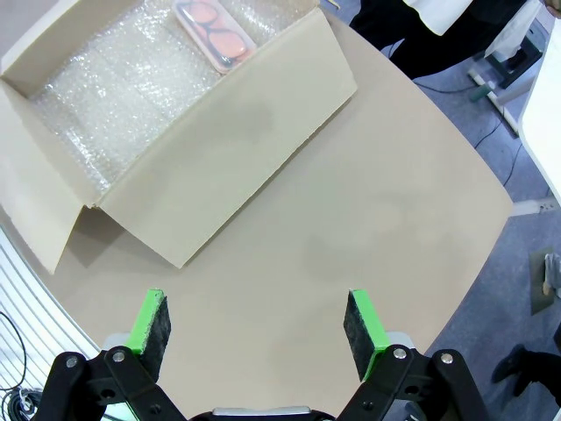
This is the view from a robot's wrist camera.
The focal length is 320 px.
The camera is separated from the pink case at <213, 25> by 0.374 m.
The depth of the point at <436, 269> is 0.412 m.
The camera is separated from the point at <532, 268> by 1.341 m.
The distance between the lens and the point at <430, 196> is 0.423 m.
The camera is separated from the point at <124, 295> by 0.356 m.
